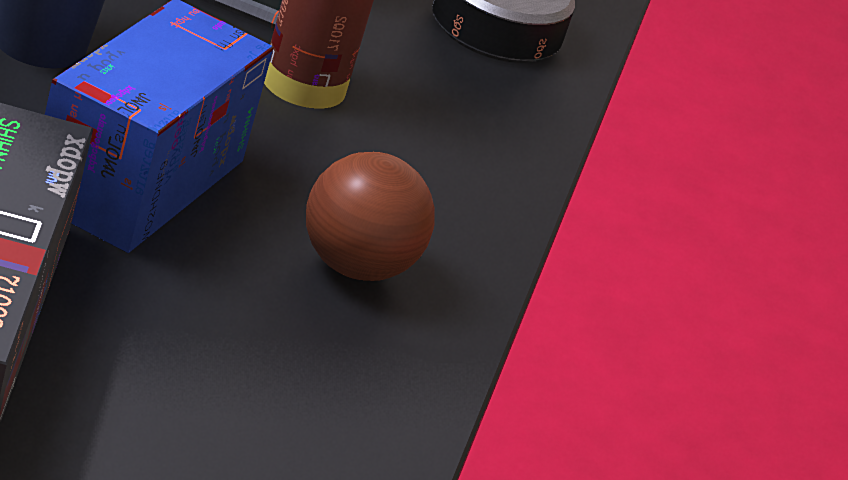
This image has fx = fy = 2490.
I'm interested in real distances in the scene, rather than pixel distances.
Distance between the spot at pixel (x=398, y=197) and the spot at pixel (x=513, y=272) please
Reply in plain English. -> The distance separating the spot at pixel (x=398, y=197) and the spot at pixel (x=513, y=272) is roughly 0.4 feet.
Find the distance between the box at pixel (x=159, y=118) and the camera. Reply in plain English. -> The depth of the box at pixel (x=159, y=118) is 4.0 feet.
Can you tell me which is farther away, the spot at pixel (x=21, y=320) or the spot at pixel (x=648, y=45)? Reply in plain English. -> In terms of distance to the camera, between the spot at pixel (x=21, y=320) and the spot at pixel (x=648, y=45) the larger belongs to the spot at pixel (x=648, y=45).
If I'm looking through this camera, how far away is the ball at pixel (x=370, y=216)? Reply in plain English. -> The photo places the ball at pixel (x=370, y=216) at a depth of 4.1 feet.
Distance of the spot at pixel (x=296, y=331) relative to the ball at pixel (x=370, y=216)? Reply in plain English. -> Going straight from the ball at pixel (x=370, y=216) to the spot at pixel (x=296, y=331) covers 0.2 feet.
